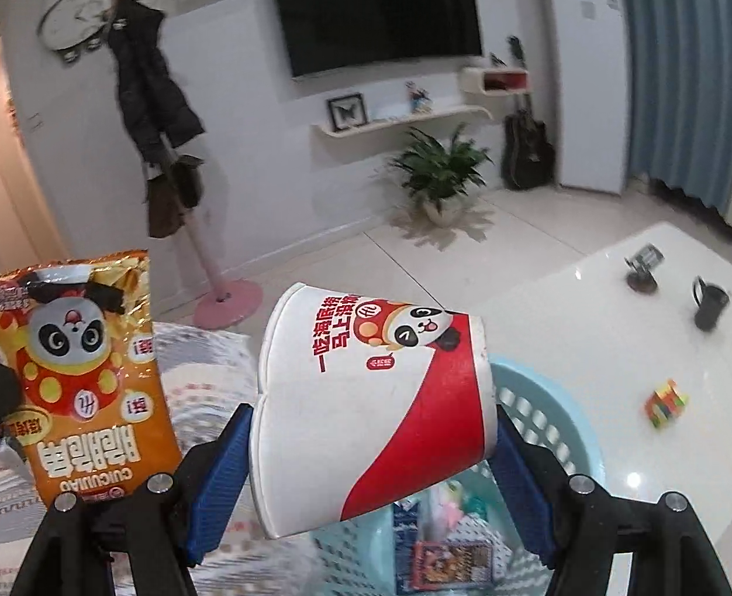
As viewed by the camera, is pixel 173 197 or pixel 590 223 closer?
pixel 173 197

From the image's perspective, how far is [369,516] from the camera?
39.3 cm

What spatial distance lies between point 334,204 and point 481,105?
1.075 m

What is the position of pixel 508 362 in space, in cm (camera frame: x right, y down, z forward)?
(13.2, 5.8, 31.2)

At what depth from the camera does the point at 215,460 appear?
0.077 m

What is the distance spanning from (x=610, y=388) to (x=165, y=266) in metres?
1.904

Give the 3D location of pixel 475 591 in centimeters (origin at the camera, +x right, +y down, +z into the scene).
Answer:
(12.4, 33.1, 29.5)

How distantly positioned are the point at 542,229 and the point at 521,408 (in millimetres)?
1688

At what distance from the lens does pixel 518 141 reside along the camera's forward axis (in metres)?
1.972

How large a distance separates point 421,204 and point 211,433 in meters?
1.764

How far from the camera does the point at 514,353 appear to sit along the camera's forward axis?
2.108 feet

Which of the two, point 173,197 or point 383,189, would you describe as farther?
point 383,189

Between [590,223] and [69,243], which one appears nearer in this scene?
[69,243]

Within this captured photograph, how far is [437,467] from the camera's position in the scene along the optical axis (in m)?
0.086

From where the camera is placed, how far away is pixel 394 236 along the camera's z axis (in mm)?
1905

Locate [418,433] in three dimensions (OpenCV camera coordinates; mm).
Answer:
(13, 34, 85)

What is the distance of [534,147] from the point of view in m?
2.013

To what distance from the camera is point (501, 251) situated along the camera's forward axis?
64.25 inches

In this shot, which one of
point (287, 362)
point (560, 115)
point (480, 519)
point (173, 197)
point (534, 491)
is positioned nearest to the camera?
point (534, 491)

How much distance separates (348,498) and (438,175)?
66.43 inches

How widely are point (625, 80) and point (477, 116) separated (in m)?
0.995

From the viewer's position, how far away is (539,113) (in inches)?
79.16

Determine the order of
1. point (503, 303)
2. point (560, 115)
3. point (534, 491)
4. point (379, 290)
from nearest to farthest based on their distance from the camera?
point (534, 491), point (503, 303), point (379, 290), point (560, 115)
